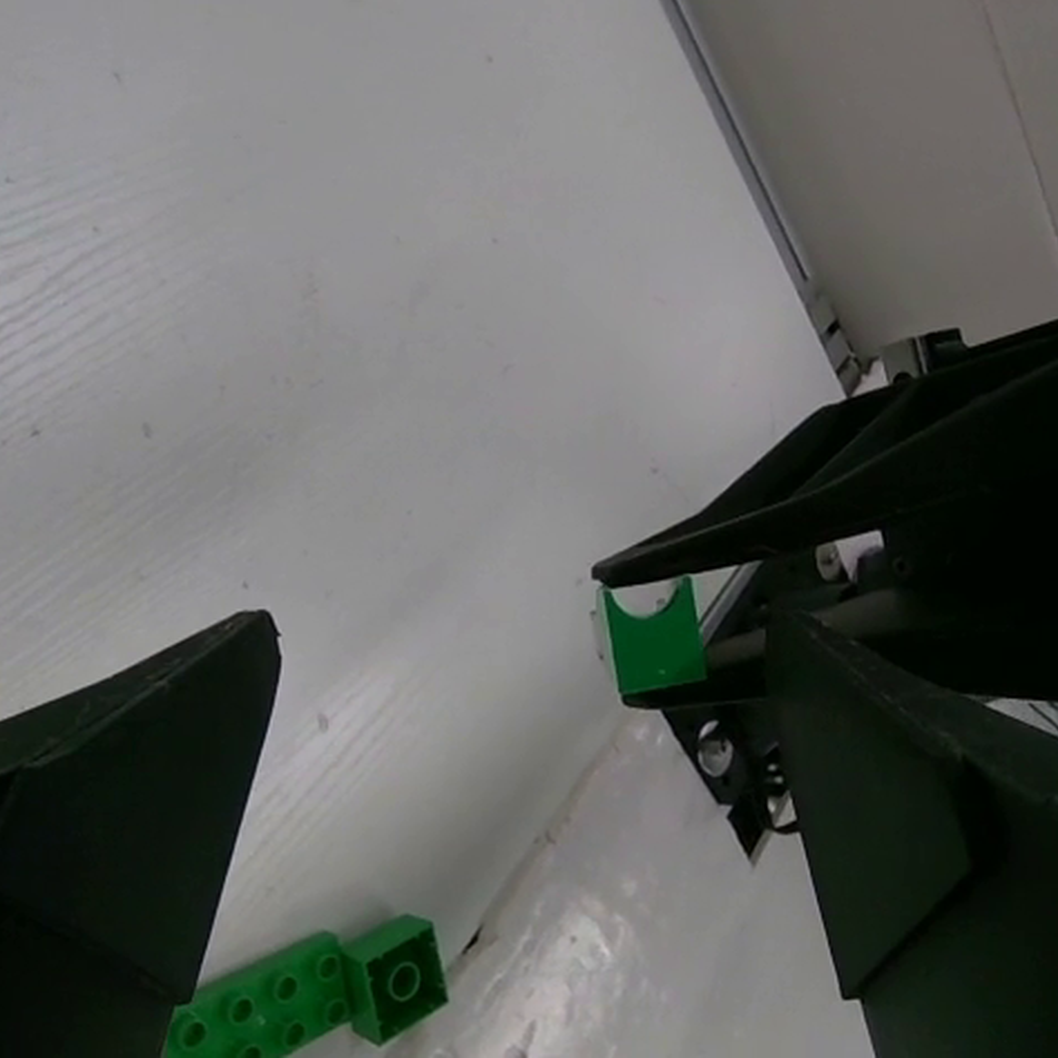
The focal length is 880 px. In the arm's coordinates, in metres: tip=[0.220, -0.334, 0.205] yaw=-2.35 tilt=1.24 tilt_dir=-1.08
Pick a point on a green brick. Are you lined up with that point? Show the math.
Green brick: pixel (391, 963)
Going straight down, the gripper lands at: (151, 688)
Offset right in the image: about 0.088 m
Offset up in the image: about -0.096 m
Image right, in the arm's axes = (cos(yaw), sin(yaw)) = (cos(-2.35), sin(-2.35)) = (-0.703, -0.711)
Image up, in the arm's axes = (-sin(yaw), cos(yaw)) = (0.711, -0.703)
Move = offset right * image right + offset up * image up = 0.088 * (-0.703, -0.711) + (-0.096) * (0.711, -0.703) = (-0.130, 0.005) m
New position = tip + move = (0.220, -0.334) + (-0.130, 0.005) = (0.090, -0.329) m
Distance to move = sqrt((-0.130)^2 + 0.005^2) = 0.130 m
Lined up (within 0.02 m)? 0.130 >= 0.02, so no
